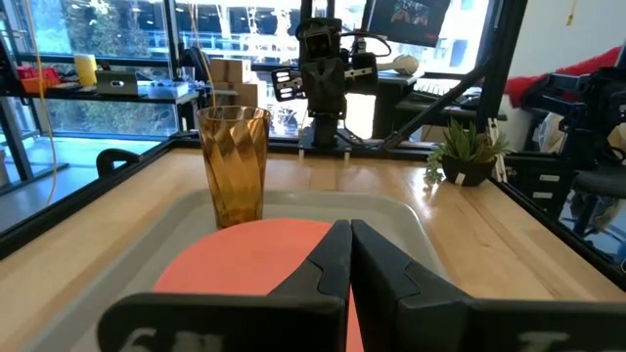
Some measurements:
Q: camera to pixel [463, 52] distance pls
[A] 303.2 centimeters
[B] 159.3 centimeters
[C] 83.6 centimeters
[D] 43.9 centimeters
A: A
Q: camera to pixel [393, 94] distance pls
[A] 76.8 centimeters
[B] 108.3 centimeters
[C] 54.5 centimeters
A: B
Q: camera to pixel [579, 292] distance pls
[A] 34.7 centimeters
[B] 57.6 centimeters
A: A
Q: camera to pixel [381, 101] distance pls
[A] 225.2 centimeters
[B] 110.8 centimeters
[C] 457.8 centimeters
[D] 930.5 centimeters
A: B
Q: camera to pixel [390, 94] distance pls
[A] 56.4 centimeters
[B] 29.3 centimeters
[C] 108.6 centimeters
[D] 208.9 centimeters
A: C
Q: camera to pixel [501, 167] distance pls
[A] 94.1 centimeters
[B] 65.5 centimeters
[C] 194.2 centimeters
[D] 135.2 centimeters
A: B
